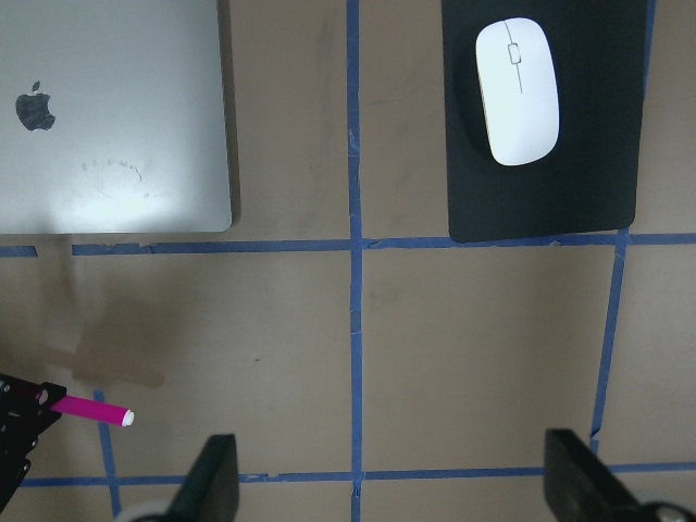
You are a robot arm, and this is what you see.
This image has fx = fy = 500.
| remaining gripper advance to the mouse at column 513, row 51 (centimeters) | 24 |
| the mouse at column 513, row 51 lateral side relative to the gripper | right |
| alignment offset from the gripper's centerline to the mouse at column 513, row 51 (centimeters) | right by 11, up by 20 |
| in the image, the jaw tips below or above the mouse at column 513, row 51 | below |
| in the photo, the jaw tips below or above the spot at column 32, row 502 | above |
